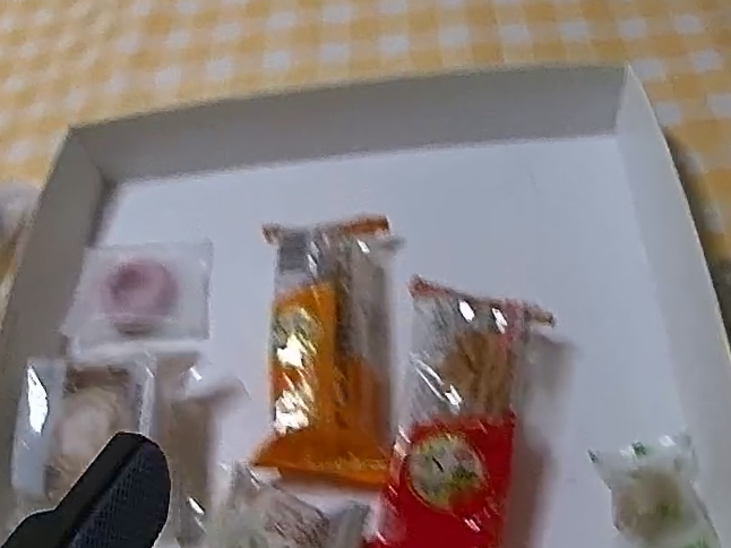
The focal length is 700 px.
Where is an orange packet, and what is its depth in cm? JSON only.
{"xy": [327, 344], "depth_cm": 28.0}
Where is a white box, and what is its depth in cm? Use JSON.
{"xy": [534, 181], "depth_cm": 35.8}
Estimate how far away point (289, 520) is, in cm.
23.4
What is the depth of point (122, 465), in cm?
9.2
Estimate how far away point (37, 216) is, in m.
0.314
